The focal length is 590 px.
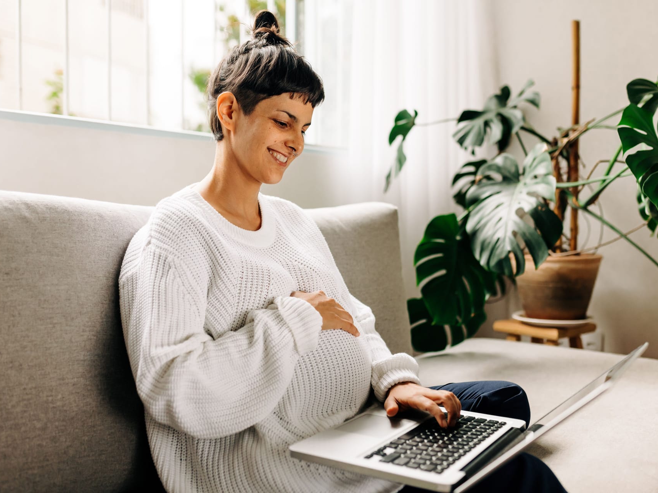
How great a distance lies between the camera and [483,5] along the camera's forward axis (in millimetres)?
2608

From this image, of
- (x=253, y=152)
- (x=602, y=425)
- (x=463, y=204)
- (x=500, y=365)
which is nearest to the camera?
(x=253, y=152)

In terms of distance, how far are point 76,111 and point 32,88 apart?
0.11 m

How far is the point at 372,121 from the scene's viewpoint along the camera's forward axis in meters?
2.22

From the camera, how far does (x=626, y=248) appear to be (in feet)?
7.78

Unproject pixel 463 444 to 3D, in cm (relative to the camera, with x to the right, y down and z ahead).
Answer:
(19, 27, 81)

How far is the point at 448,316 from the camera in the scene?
69.9 inches

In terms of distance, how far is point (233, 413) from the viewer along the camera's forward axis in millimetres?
837

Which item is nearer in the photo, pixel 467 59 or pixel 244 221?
pixel 244 221

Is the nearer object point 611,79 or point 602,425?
point 602,425

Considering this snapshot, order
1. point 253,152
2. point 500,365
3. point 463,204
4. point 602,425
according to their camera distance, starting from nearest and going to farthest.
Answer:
point 253,152, point 602,425, point 500,365, point 463,204

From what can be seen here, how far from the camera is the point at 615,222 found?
7.87 feet

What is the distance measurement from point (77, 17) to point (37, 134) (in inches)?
14.8

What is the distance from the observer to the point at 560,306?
2038 mm

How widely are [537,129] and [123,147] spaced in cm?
186

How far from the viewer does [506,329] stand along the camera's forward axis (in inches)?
85.8

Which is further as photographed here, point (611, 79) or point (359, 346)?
point (611, 79)

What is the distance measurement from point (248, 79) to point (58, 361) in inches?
21.8

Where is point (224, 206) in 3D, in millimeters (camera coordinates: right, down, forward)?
(-187, -72, 1054)

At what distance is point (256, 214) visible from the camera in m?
1.12

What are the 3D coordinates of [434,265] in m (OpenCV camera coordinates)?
(0.33, 0.06, 1.85)

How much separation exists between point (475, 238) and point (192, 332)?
114 cm

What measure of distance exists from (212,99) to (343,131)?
119 cm
